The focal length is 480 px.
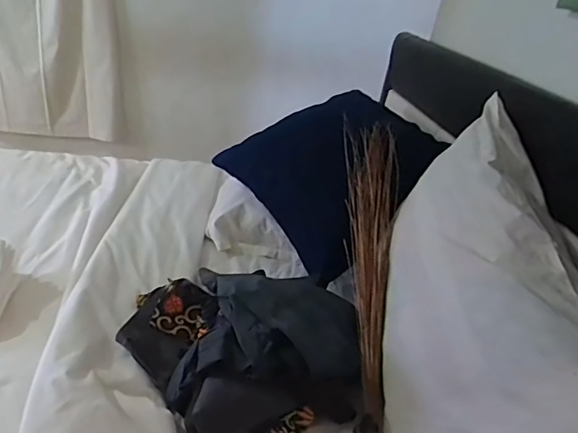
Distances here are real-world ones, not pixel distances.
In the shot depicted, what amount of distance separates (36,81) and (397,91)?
1.67 m

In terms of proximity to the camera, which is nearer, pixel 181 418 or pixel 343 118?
pixel 181 418

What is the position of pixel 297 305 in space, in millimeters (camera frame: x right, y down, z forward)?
(12, 149, 801)

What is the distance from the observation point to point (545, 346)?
1.892 feet

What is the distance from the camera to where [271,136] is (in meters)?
1.08

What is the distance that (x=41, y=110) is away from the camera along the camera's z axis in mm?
2206

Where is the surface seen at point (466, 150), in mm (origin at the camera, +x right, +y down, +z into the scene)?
(289, -107, 850)

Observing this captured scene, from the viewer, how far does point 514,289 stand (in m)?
0.64

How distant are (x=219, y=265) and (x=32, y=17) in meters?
1.67

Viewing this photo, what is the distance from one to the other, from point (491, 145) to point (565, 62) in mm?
244

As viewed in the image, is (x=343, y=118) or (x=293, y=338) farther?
(x=343, y=118)

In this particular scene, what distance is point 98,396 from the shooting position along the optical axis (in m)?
0.64

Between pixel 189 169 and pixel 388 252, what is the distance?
0.79 metres

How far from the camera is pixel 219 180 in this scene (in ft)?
4.74

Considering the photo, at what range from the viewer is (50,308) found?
0.84 metres

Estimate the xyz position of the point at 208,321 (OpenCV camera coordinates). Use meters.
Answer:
(-0.138, 0.178, 0.795)

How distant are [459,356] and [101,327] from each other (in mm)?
559

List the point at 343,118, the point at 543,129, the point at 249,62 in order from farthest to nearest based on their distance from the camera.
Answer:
the point at 249,62 > the point at 343,118 > the point at 543,129

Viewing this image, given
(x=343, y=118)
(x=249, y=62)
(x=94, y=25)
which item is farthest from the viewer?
(x=249, y=62)

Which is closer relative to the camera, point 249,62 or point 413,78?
point 413,78

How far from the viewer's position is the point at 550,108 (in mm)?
876

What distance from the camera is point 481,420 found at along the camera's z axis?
2.042 ft

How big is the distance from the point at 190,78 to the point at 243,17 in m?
0.39
